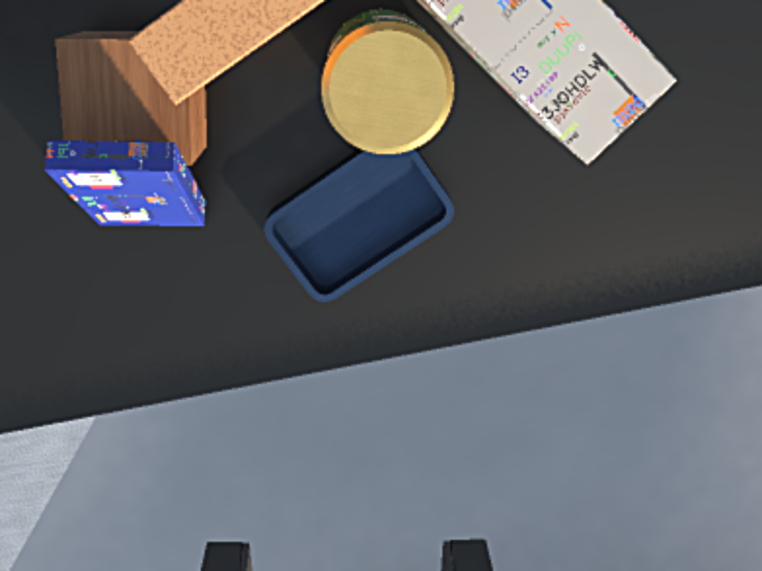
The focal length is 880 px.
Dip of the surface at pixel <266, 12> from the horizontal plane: 0 deg
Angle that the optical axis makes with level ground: 69 deg
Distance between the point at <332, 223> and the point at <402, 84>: 16.4cm
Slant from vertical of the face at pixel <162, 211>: 32 deg
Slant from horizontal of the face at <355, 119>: 0 deg
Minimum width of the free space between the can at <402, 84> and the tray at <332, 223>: 0.9cm
